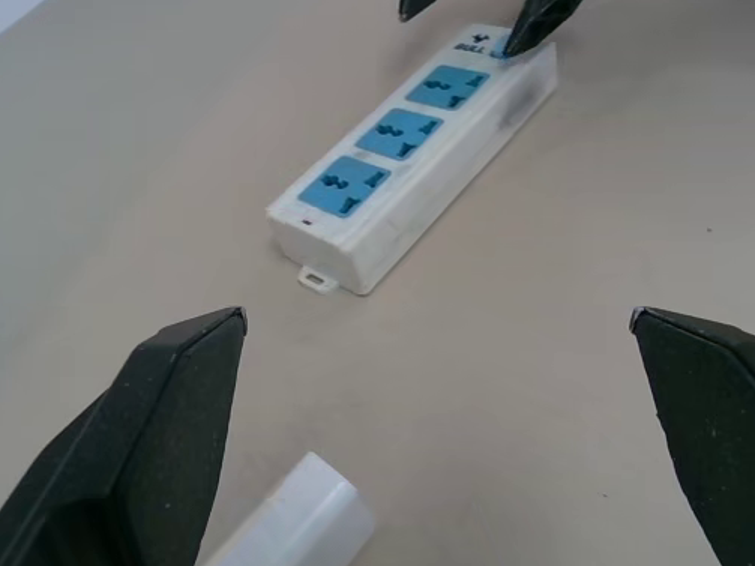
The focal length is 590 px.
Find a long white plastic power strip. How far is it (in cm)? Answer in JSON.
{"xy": [369, 198], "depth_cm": 26.6}
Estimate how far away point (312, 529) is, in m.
0.19
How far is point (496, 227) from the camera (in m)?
0.28
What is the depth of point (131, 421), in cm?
6.4
